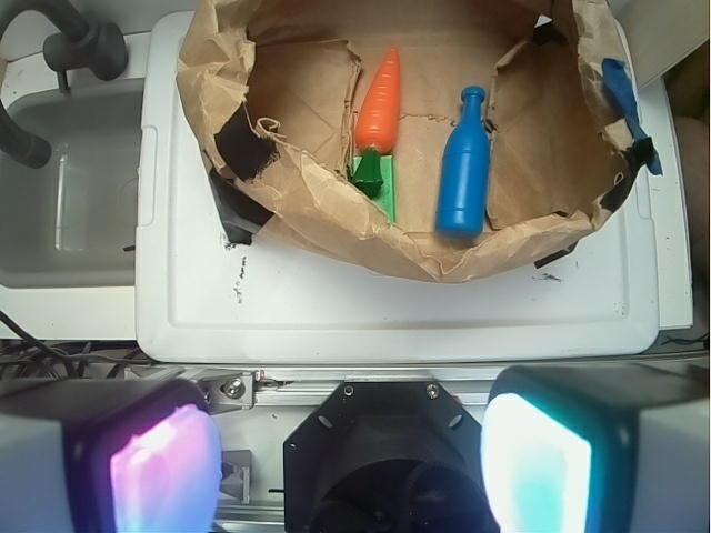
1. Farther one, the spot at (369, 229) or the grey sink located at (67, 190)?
the grey sink located at (67, 190)
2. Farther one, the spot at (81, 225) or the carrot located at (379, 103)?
the spot at (81, 225)
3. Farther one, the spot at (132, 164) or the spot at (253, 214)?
the spot at (132, 164)
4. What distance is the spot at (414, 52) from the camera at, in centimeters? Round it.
29 cm
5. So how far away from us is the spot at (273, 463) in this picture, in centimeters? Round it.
27 cm
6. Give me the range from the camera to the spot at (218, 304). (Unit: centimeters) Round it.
28 cm
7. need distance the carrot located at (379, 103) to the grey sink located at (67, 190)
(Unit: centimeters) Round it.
30 cm
